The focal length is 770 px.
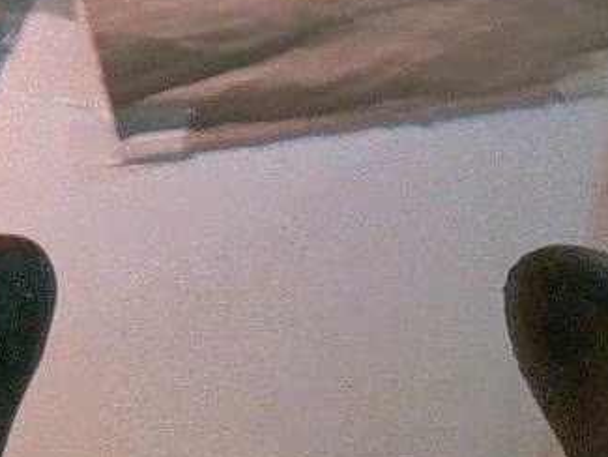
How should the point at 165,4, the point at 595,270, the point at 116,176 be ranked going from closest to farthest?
1. the point at 595,270
2. the point at 165,4
3. the point at 116,176

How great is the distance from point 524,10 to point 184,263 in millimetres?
270

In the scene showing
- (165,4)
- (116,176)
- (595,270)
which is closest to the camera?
(595,270)

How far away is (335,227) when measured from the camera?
0.534m

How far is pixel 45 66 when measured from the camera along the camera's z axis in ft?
1.385

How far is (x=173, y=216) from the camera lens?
0.500 metres

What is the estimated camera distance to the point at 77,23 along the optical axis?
1.352ft

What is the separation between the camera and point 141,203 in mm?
488

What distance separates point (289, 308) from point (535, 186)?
196mm

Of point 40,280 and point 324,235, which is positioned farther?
point 324,235

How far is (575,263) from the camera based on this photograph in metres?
0.097

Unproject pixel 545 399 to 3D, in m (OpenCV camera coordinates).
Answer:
(0.031, 0.022, 0.102)

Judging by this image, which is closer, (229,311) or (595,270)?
(595,270)

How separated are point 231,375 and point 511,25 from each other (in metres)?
0.329

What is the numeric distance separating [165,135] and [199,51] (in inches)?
2.46

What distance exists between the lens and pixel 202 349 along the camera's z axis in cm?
57.9

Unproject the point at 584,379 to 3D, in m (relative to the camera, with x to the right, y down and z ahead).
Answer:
(0.032, 0.017, 0.091)

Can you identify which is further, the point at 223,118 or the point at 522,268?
the point at 223,118

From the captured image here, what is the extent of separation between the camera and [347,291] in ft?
1.886

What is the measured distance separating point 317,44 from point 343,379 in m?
0.303

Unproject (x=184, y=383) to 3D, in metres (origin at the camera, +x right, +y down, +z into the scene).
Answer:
(-0.095, 0.122, 0.598)

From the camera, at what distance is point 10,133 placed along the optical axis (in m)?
0.441

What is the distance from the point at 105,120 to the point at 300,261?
17.5cm
